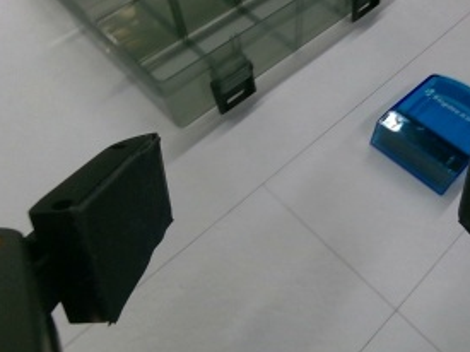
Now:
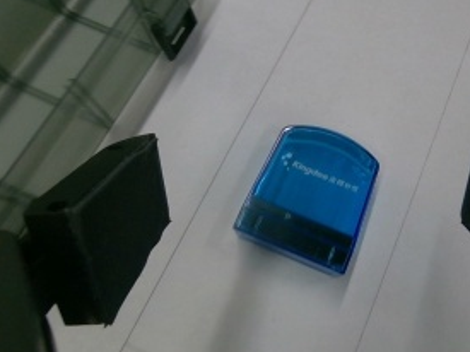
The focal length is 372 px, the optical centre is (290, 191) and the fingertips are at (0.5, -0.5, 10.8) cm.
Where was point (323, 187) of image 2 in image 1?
[453, 118]
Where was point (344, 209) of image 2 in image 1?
[467, 138]
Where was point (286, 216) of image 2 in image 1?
[419, 128]
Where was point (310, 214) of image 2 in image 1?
[438, 130]
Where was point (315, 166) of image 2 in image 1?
[450, 103]
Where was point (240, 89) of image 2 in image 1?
[397, 53]
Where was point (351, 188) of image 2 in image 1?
out of view
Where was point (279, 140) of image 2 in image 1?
[424, 82]
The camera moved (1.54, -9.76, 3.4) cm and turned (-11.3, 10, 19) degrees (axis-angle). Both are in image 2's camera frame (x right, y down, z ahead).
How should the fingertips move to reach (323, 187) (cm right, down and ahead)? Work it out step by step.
In image 1: (453, 118)
Lens distortion: small
Corrected for the turn = (453, 118) rotated by (11.3, -10, -19) degrees = (345, 4)
Shift in y = 4 - 187 = -183 px
Pixels from centre = 4 - 191 = -187 px
Depth = (focal length * move down - pixels from centre * move ahead) / shift = (372 * (-9.76) - (-187) * 3.4) / (-183) = (-3630.72 - (-635.8)) / (-183) = -2994.92 / (-183) = 16.4 cm
Right of the camera = (x - centre x) * depth / focal length = (323 - 290) * 16.4 / 372 = 1.5 cm
Down from the camera = (y - centre y) * depth / focal length = (187 - 191) * 16.4 / 372 = -0.2 cm
Offset = (right, down, depth) - fingertips = (1.5, -0.2, 16.4) - (0.5, -0.5, 10.8) = (1.0, 0.3, 5.6) cm
Between the fingers? no
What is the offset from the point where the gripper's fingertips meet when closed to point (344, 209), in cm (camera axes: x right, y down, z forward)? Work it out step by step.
In image 1: (467, 138)
Lens distortion: small
Corrected for the turn = (467, 138) rotated by (11.3, -10, -19) degrees = (364, 21)
Shift in y = 21 - 209 = -188 px
Pixels from centre = 21 - 191 = -170 px
Depth = (focal length * move down - pixels from centre * move ahead) / shift = (372 * (-9.76) - (-170) * 3.4) / (-188) = (-3630.72 - (-578)) / (-188) = -3052.72 / (-188) = 16.2 cm
Right of the camera = (x - centre x) * depth / focal length = (344 - 290) * 16.2 / 372 = 2.4 cm
Down from the camera = (y - centre y) * depth / focal length = (209 - 191) * 16.2 / 372 = 0.8 cm
Offset = (right, down, depth) - fingertips = (2.4, 0.8, 16.2) - (0.5, -0.5, 10.8) = (1.9, 1.3, 5.4) cm
Between the fingers? no
